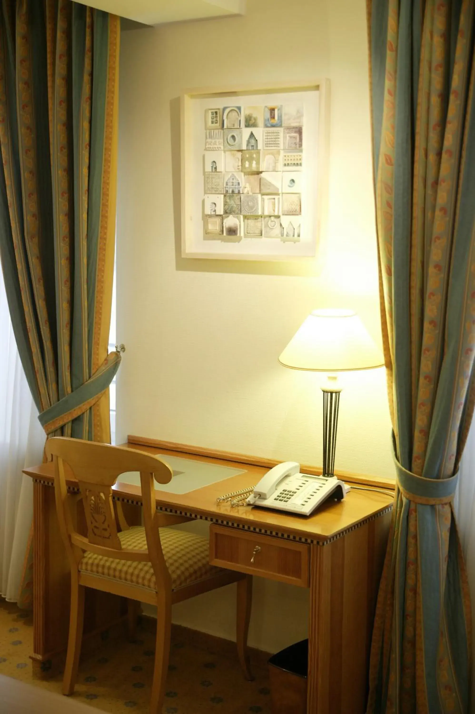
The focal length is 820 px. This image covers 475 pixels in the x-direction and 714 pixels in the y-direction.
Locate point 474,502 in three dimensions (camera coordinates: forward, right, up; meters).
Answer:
(2.46, 0.71, -0.43)

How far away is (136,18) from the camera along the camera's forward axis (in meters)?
2.90

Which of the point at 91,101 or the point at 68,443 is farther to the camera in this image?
the point at 91,101

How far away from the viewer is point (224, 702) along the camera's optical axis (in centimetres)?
273

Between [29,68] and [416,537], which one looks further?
[29,68]

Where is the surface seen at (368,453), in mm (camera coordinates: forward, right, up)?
(2734, 438, -322)

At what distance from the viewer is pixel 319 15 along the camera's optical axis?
2674 mm

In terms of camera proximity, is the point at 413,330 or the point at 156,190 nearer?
the point at 413,330

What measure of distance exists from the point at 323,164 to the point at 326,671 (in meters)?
1.57

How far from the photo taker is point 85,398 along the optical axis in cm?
317

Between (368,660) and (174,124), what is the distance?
1.97 meters

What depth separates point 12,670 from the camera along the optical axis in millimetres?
2965

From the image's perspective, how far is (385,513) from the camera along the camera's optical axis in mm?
2568

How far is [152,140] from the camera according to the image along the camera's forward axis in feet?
10.2

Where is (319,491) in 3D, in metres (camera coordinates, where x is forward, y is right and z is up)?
(2.43, 0.24, -0.40)

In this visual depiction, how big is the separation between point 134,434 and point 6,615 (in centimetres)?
94

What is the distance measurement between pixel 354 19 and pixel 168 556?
1.81m

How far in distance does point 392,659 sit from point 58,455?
119 centimetres

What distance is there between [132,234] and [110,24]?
758mm

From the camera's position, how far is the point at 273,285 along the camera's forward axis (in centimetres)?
287

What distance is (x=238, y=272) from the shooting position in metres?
2.95
